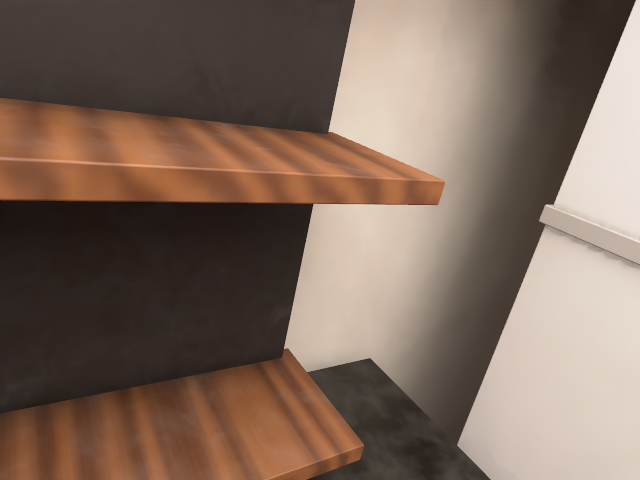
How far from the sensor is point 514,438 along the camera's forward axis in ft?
2.186

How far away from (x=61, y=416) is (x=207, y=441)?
16.0cm

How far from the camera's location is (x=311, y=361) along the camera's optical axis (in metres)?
0.867

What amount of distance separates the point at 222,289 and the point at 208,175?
28.7 cm

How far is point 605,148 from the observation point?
55.1 cm

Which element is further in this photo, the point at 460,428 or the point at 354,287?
the point at 460,428

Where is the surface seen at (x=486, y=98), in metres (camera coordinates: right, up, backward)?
(0.296, 0.252, -0.821)

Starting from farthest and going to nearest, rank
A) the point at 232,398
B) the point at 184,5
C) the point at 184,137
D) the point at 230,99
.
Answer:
1. the point at 232,398
2. the point at 230,99
3. the point at 184,5
4. the point at 184,137

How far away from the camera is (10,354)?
18.53 inches

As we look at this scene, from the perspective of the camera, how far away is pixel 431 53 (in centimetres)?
71.7

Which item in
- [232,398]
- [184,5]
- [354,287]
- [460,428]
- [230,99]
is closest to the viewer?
[184,5]

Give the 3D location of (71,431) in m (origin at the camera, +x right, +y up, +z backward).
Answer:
(-0.263, -0.202, -0.488)

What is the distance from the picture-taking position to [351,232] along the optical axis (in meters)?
0.784

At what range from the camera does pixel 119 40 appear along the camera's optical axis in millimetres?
407

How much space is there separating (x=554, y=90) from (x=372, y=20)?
1.556ft

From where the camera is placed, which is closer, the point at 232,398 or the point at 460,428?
the point at 232,398

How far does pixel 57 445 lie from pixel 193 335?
7.01 inches

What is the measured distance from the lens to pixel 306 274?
770 mm

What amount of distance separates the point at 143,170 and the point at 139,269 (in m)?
0.248

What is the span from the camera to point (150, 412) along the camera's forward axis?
20.99 inches

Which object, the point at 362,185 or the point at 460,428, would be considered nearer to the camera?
the point at 362,185

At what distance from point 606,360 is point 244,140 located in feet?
1.631

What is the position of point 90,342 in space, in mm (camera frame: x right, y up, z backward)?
(-254, -113, -511)
